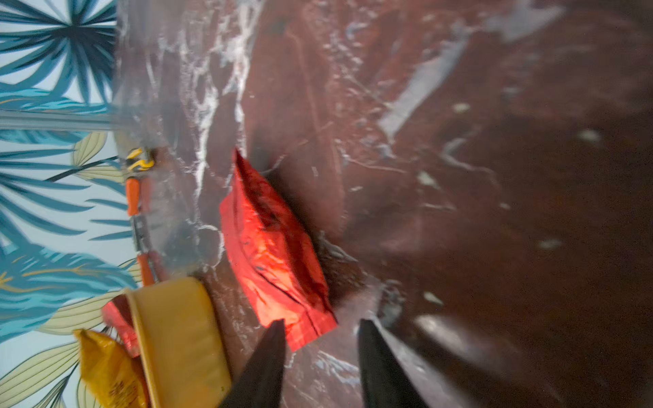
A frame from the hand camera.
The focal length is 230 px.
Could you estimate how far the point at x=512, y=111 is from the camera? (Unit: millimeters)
approximately 61 mm
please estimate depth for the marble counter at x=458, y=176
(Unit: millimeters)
approximately 71 mm
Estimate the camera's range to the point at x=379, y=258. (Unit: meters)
approximately 0.096 m
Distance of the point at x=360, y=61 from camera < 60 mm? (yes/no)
no
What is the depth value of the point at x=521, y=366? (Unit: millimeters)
approximately 68 mm
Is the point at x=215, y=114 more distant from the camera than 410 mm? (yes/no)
no
